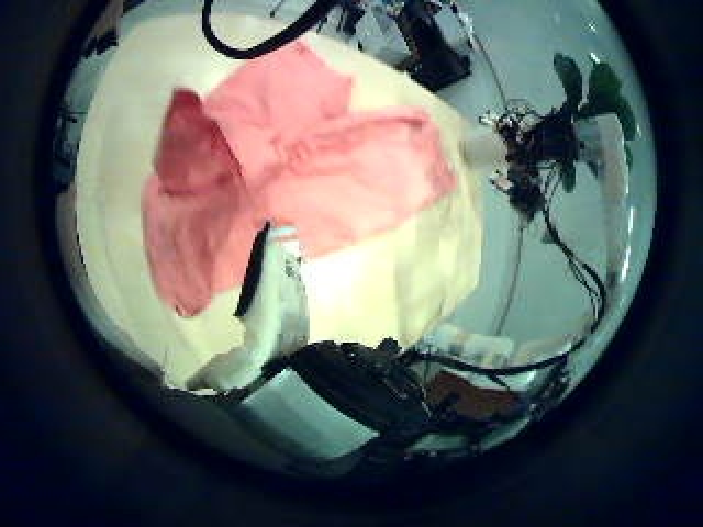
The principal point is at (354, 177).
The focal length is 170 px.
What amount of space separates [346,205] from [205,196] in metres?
0.18

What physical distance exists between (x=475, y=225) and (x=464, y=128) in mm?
401

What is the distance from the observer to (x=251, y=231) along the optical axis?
0.547 ft

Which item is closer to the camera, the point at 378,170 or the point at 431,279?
the point at 378,170

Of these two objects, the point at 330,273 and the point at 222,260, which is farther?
the point at 330,273

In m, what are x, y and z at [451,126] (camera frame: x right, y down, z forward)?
(0.343, -0.182, 0.520)

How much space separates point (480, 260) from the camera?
1.933 feet

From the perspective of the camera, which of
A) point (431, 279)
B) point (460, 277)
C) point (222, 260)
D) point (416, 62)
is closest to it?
point (222, 260)

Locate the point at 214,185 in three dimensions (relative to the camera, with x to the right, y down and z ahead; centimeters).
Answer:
(-15.1, 0.8, 14.5)

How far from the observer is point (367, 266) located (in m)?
0.28

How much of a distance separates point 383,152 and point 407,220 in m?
0.15

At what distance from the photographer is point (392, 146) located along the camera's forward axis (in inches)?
12.76

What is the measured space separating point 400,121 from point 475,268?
713mm

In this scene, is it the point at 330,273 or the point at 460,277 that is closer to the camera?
the point at 330,273

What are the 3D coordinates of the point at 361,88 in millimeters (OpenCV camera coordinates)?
(15, -180, 312)

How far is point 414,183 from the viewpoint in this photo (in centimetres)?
35.1

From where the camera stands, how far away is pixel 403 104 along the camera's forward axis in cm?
38.0

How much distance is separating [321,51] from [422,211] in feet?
1.34

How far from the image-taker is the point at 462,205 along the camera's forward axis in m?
0.50

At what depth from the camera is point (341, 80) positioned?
288mm

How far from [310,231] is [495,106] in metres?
1.37

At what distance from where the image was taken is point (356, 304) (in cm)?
25.2

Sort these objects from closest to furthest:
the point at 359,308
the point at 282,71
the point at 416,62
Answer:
the point at 282,71 < the point at 359,308 < the point at 416,62
